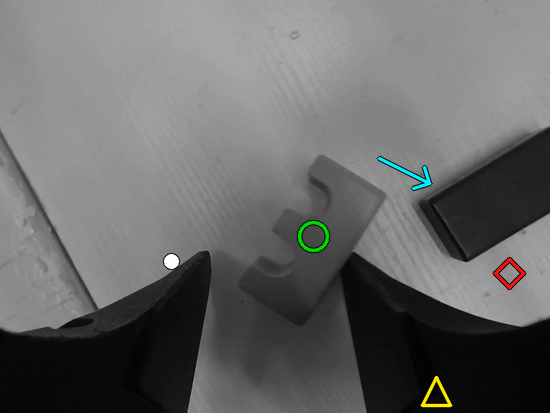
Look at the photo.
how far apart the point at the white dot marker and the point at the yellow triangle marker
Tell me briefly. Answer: Looks like 12.3 cm.
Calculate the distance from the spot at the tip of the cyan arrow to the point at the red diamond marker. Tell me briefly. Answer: About 5.3 cm, straight-line.
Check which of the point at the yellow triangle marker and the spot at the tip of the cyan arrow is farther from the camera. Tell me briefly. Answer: The spot at the tip of the cyan arrow is further.
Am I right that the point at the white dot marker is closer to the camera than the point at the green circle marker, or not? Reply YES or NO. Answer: NO
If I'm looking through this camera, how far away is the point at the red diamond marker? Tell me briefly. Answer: Its depth is about 14.7 cm.
